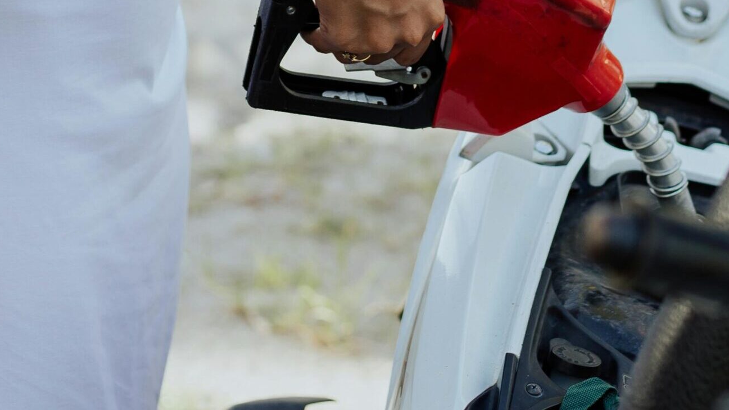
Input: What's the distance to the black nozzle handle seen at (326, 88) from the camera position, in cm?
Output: 114.9 centimeters
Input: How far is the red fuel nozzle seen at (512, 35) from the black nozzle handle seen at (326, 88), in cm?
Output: 13.1 centimeters
